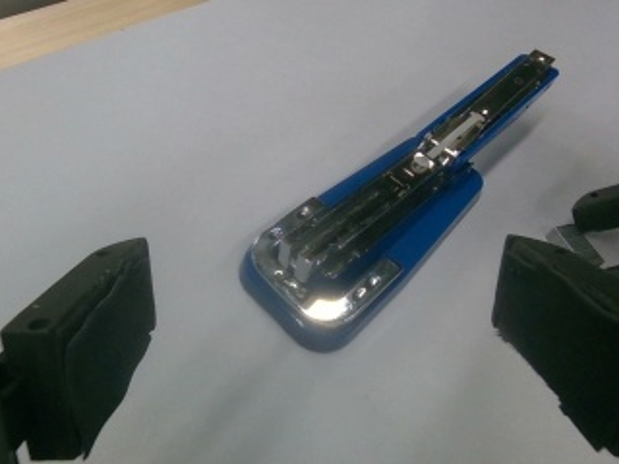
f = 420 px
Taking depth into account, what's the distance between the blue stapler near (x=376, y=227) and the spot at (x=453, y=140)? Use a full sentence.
Measured in 3D, the distance from the blue stapler near (x=376, y=227) to the spot at (x=453, y=140) is 6.9 cm.
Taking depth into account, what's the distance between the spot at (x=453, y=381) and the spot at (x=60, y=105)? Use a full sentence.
Measured in 3D, the distance from the spot at (x=453, y=381) to the spot at (x=60, y=105) is 25.2 cm.
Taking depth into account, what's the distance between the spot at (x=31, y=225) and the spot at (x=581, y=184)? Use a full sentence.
Measured in 3D, the distance from the spot at (x=31, y=225) to the spot at (x=581, y=184) is 29.3 cm.
